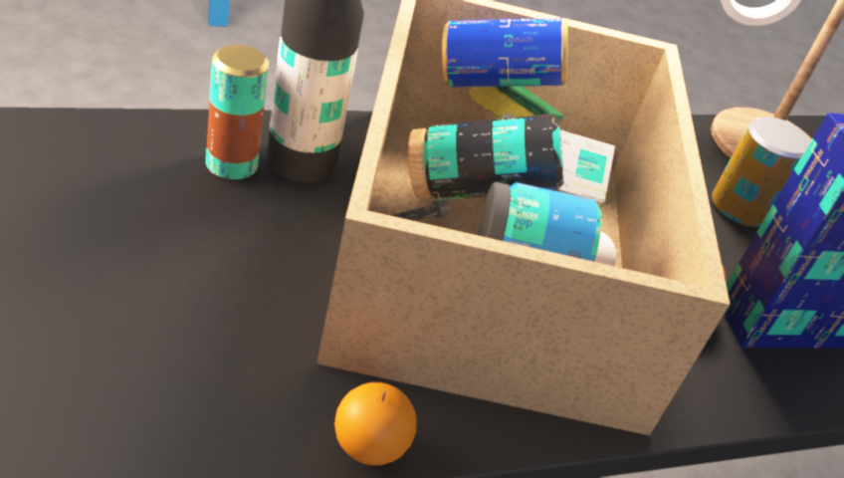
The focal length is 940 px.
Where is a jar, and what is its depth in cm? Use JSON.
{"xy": [541, 220], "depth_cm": 79.7}
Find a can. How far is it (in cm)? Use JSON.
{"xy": [505, 53], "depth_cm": 91.2}
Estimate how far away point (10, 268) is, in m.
0.82
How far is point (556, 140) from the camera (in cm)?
86.4
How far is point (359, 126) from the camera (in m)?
1.08
